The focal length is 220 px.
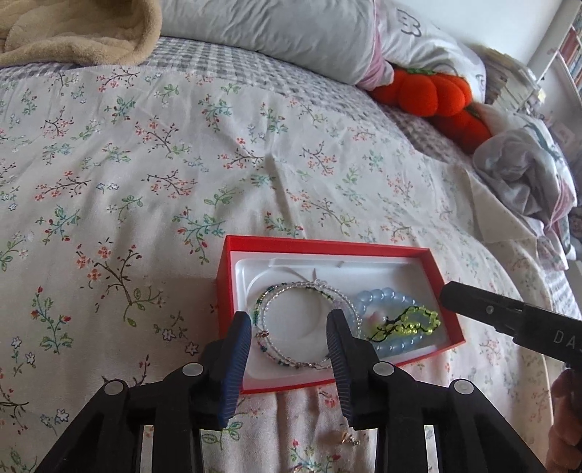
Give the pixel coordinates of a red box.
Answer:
(232, 276)

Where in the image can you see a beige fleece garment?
(84, 32)

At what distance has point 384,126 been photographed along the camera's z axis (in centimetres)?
46.6

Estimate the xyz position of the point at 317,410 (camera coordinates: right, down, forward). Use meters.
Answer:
(0.018, 0.117, 0.165)

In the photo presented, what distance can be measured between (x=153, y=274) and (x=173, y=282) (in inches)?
0.66

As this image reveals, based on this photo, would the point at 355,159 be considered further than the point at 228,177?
Yes

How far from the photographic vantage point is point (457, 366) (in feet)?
0.744

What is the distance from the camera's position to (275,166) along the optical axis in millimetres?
319

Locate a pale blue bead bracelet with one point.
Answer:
(382, 297)

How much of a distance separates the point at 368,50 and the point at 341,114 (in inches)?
11.51

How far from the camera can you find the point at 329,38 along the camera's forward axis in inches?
18.75

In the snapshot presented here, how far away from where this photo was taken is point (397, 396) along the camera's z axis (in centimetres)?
6.3

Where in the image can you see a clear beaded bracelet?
(291, 291)

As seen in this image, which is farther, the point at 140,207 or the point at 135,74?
the point at 135,74

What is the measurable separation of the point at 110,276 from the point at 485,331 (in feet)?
1.348

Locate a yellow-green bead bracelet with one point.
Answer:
(411, 323)

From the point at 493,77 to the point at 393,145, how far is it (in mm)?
956

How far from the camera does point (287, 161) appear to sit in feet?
1.132

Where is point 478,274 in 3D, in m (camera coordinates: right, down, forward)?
(0.286, 0.045, 0.339)

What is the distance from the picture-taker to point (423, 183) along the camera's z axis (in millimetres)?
434

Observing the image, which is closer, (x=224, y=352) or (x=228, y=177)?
(x=224, y=352)

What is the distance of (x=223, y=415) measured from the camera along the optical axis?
65mm
